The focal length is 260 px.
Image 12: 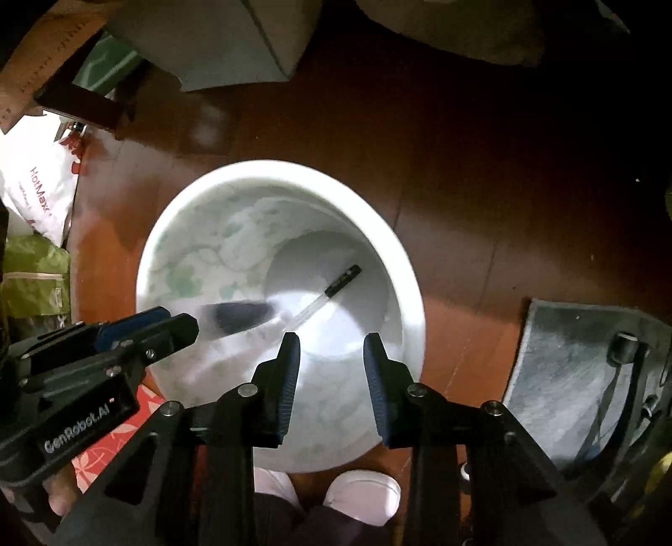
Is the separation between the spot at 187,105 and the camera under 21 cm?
No.

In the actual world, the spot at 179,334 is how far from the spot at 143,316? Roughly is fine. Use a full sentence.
Measured point to point, the spot at 179,334 and the spot at 143,316 are 3 cm apart.

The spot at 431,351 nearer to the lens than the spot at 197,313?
No.

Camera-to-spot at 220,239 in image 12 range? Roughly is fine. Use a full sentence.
The spot at 220,239 in image 12 sits 17 cm from the camera.

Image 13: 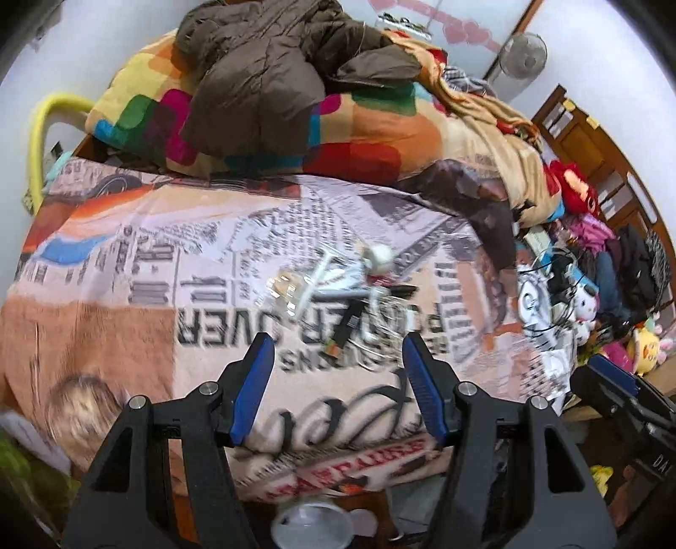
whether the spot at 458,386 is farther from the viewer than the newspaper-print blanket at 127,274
No.

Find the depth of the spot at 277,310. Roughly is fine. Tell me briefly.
The spot at 277,310 sits 28 cm from the camera.

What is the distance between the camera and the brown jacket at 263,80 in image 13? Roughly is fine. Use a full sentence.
The brown jacket at 263,80 in image 13 sits 24 cm from the camera.

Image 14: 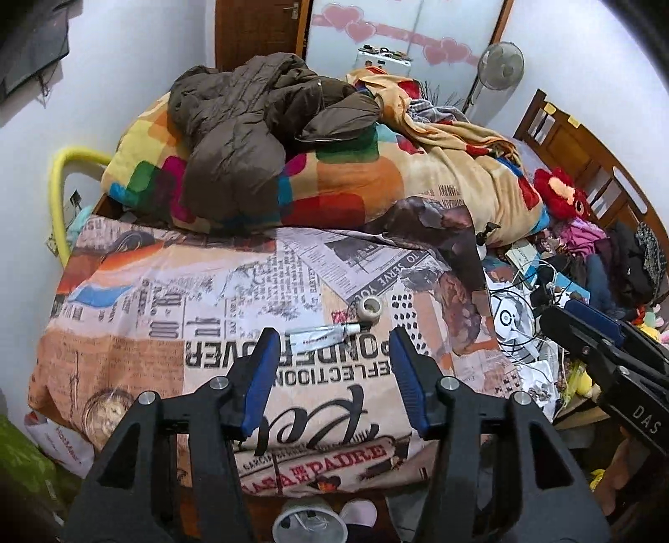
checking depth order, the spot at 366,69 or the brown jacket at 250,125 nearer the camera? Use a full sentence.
In this photo, of the spot at 366,69 and the brown jacket at 250,125, the one closer to the camera is the brown jacket at 250,125.

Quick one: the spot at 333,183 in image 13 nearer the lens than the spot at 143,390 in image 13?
No.

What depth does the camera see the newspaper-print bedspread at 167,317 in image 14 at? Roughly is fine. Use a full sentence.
Relative to the camera, the newspaper-print bedspread at 167,317 in image 14 sits at a depth of 36 cm.

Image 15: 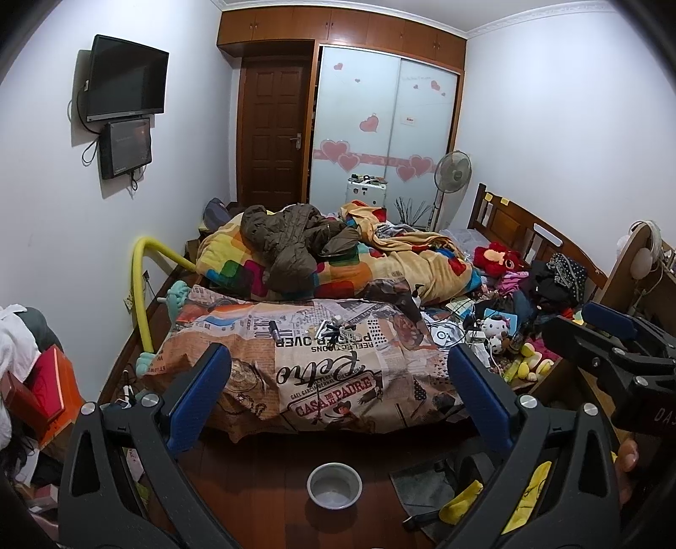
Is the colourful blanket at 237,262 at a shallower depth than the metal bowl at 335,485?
No.

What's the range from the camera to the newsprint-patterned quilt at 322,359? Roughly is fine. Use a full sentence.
Looking through the camera, the newsprint-patterned quilt at 322,359 is about 79 cm away.

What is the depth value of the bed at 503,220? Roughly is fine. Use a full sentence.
In this image, the depth of the bed at 503,220 is roughly 162 cm.

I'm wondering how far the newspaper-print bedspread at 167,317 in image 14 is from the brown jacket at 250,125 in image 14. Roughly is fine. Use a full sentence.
Taking depth into account, the brown jacket at 250,125 in image 14 and the newspaper-print bedspread at 167,317 in image 14 are 36 cm apart.

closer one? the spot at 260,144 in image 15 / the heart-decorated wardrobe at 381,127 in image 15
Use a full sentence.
Weighing the spot at 260,144 in image 15 against the heart-decorated wardrobe at 381,127 in image 15 for camera distance, the nearer is the heart-decorated wardrobe at 381,127 in image 15.

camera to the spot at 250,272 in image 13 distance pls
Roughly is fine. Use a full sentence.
The spot at 250,272 in image 13 is at a depth of 29 cm.

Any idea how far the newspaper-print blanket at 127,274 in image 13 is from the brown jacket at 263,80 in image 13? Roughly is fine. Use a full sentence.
In the real scene, the newspaper-print blanket at 127,274 in image 13 and the brown jacket at 263,80 in image 13 are separated by 29 cm, point to point.

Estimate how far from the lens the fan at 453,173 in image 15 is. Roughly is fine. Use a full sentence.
From the lens, the fan at 453,173 in image 15 is about 206 cm away.

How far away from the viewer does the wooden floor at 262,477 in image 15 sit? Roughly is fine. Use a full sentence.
From the lens, the wooden floor at 262,477 in image 15 is about 77 cm away.

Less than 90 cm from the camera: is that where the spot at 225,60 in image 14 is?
No.

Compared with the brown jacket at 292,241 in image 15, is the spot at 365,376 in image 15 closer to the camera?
Yes.

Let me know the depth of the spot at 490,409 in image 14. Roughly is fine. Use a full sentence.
The spot at 490,409 in image 14 appears at a camera distance of 6 cm.

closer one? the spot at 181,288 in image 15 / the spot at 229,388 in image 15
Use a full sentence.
Looking at the spot at 181,288 in image 15 and the spot at 229,388 in image 15, the camera sits closer to the spot at 229,388 in image 15.

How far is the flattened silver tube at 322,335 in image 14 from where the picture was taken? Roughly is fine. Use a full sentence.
The flattened silver tube at 322,335 in image 14 appears at a camera distance of 37 cm.

